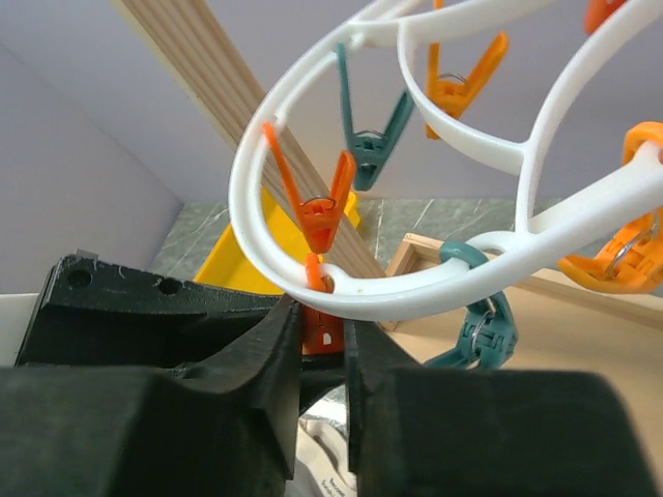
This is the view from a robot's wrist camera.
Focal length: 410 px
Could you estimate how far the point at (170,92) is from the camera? approx. 68.2 cm
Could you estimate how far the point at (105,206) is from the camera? approx. 85.9 cm
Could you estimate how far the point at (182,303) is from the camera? approx. 16.1 cm
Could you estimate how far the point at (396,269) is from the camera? approx. 59.9 cm
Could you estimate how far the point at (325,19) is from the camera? approx. 47.9 cm
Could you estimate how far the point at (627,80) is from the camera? approx. 43.5 cm
